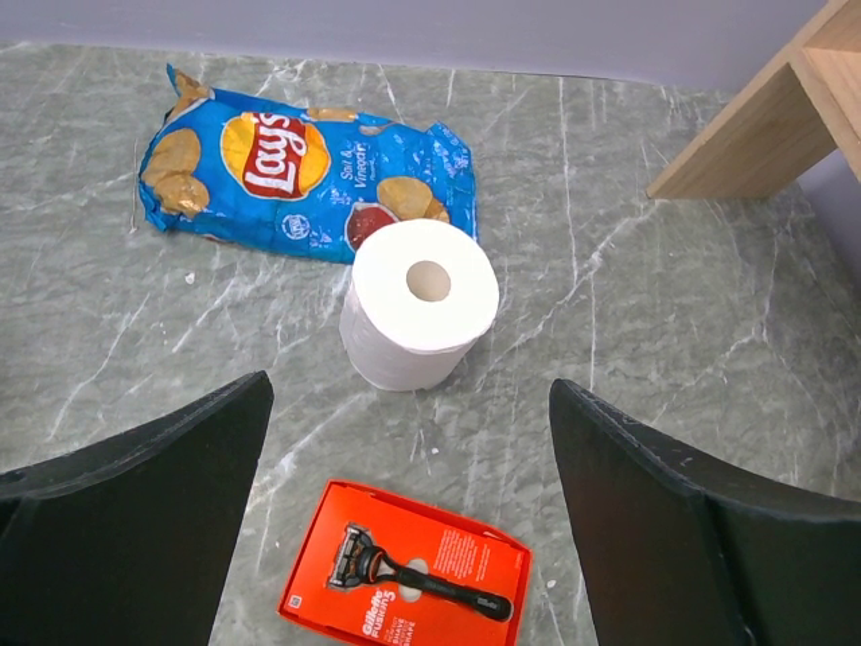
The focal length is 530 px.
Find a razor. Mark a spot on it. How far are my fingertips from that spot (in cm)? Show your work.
Where the fingertips would meet: pixel (407, 389), depth ~ 14.9 cm
Razor: pixel (363, 564), depth ~ 38.5 cm
Ahead = object depth - fingertip depth = 38.5 - 14.9 = 23.6 cm
Right of the fingertips ~ -4.2 cm
Down from the fingertips ~ 15.7 cm
Distance = sqrt(ahead**2 + right**2 + down**2) = sqrt(23.6**2 + (-4.2)**2 + 15.7**2) = 28.7 cm
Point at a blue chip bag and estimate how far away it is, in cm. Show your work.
Location: (261, 174)
Edges: (149, 145), (475, 214)
Size in pixels = sqrt((475 - 149)**2 + (214 - 145)**2) = 333 px
Actual size ~ 30.3 cm
Distance from the camera = focal length * actual size / size in pixels = 530 * 30.3 / 333 = 48.2 cm
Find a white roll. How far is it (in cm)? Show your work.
Location: (423, 296)
Edges: (356, 367), (467, 236)
Size in pixels = sqrt((467 - 356)**2 + (367 - 236)**2) = 172 px
Actual size ~ 14.2 cm
Distance from the camera = focal length * actual size / size in pixels = 530 * 14.2 / 172 = 43.8 cm
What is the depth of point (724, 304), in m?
0.595
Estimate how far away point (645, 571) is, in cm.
8.5
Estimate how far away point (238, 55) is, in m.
0.566
